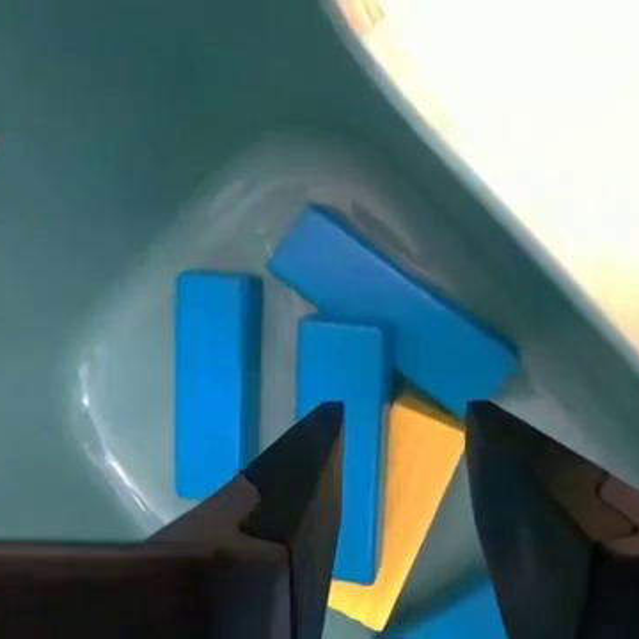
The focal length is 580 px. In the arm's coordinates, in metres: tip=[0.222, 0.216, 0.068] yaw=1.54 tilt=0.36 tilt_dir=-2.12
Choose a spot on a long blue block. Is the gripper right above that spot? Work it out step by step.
Long blue block: at (455, 357)
Spot straight below the gripper: (449, 353)
Error right in the image ≈ 0.002 m
Error up in the image ≈ -0.002 m
Image right, in the arm's axes = (cos(yaw), sin(yaw)) = (cos(1.54), sin(1.54)) = (0.031, 1.000)
Image up, in the arm's axes = (-sin(yaw), cos(yaw)) = (-1.000, 0.031)
Move = error right × image right + error up × image up = 0.002 × (0.031, 1.000) + (-0.002) × (-1.000, 0.031) = (0.002, 0.002) m
New position = tip + move = (0.222, 0.216) + (0.002, 0.002) = (0.224, 0.218) m
Distance to move = √(0.002² + 0.002²) = 0.003 m
Lined up (within 0.02 m)? 0.003 < 0.02, so yes
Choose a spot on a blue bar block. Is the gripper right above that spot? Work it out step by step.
Blue bar block: at (217, 299)
Spot straight below the gripper: (449, 353)
Error right in the image ≈ -0.071 m
Error up in the image ≈ 0.012 m
Image right, in the arm's axes = (cos(yaw), sin(yaw)) = (cos(1.54), sin(1.54)) = (0.031, 1.000)
Image up, in the arm's axes = (-sin(yaw), cos(yaw)) = (-1.000, 0.031)
Move = error right × image right + error up × image up = -0.071 × (0.031, 1.000) + 0.012 × (-1.000, 0.031) = (-0.014, -0.071) m
New position = tip + move = (0.222, 0.216) + (-0.014, -0.071) = (0.208, 0.145) m
Distance to move = √((-0.014)² + (-0.071)²) = 0.072 m
Lined up (within 0.02 m)? 0.072 ≥ 0.02, so no
